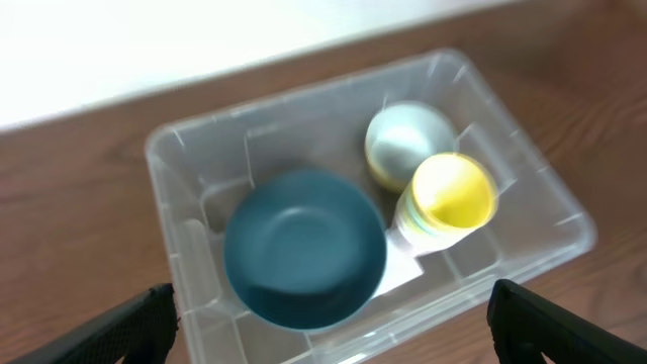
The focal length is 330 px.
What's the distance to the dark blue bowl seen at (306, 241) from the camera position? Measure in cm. 39.1
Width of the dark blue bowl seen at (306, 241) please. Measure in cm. 16.5
